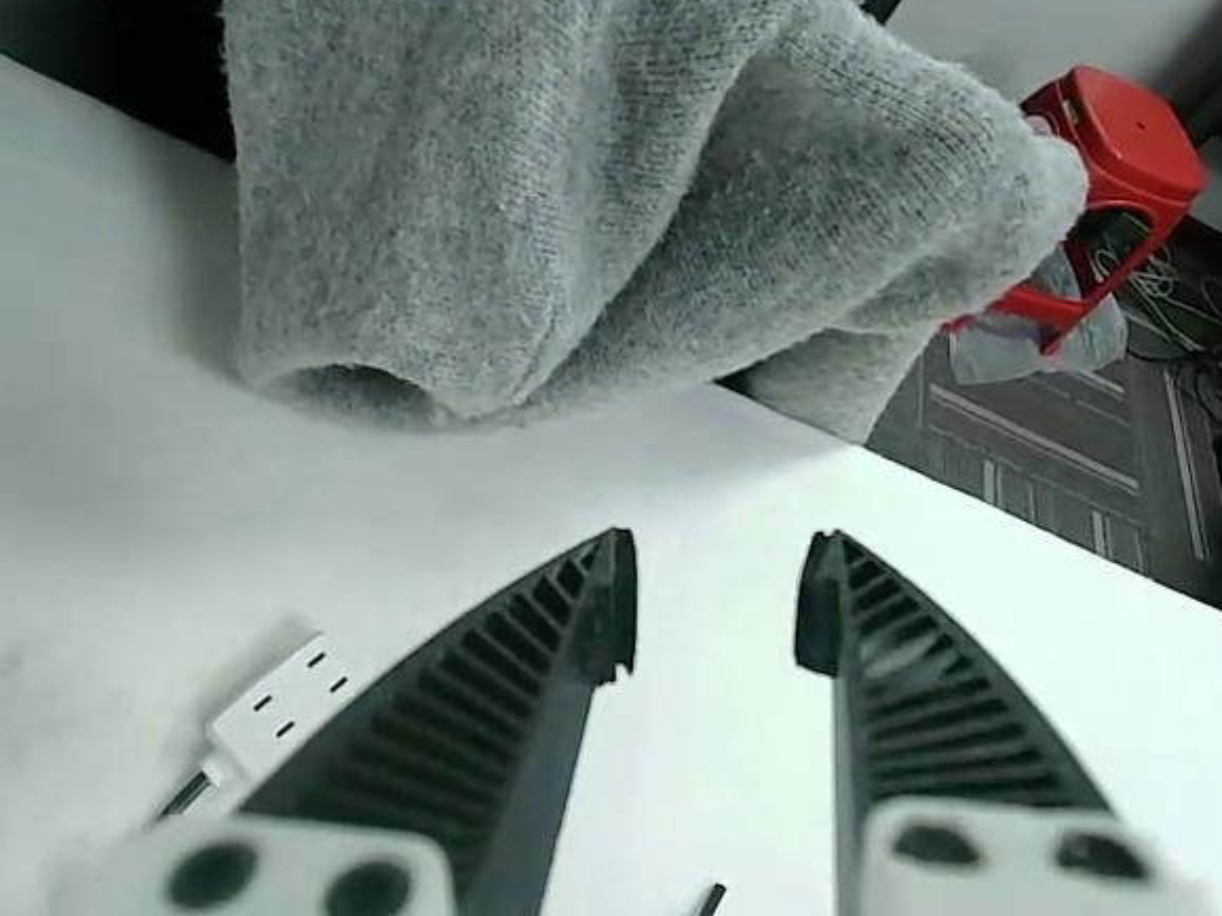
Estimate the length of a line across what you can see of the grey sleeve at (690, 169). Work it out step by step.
Real size ≈ 26.0 cm
Edge pixels: (237, 154), (1085, 183)
Size in the image = √((1085 − 237)² + (183 − 154)²) = 848 px
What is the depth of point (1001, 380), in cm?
165.7
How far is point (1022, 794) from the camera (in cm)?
8.3
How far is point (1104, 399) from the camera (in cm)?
173.5
